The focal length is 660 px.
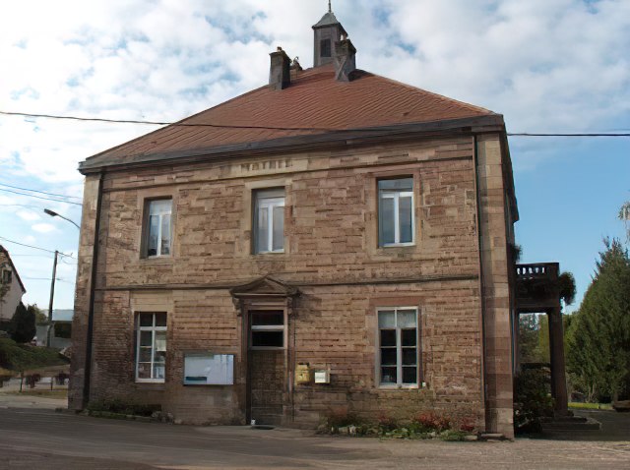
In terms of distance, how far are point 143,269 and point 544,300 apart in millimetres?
11570

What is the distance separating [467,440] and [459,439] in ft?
0.55

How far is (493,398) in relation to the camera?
14.2 meters

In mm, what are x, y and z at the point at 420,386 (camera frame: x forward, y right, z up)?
(14703, 2360, -3392)

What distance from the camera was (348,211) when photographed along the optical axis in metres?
16.0

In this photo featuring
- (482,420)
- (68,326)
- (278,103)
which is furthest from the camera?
(68,326)

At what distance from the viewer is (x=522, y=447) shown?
41.0 feet

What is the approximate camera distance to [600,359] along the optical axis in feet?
85.7

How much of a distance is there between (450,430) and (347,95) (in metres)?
9.71

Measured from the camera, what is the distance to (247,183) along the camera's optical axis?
56.2 feet

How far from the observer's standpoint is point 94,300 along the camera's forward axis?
1819cm

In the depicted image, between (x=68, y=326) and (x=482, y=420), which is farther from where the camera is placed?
(x=68, y=326)

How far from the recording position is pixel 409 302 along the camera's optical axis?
15156mm

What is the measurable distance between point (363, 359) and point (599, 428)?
7.58 m

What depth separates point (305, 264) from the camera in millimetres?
16156

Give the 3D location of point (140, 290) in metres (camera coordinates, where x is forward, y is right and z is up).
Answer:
(17.66, -4.68, -1.49)

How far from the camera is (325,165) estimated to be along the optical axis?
16453mm

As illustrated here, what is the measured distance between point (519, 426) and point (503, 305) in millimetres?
3209

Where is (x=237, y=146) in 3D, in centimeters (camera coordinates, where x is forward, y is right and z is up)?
(1717, -201, 229)

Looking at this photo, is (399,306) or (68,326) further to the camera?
(68,326)

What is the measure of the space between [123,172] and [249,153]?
4.00 m

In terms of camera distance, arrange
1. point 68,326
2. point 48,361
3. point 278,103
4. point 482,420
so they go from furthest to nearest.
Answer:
point 68,326 > point 48,361 > point 278,103 > point 482,420

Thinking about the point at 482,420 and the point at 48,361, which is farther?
the point at 48,361
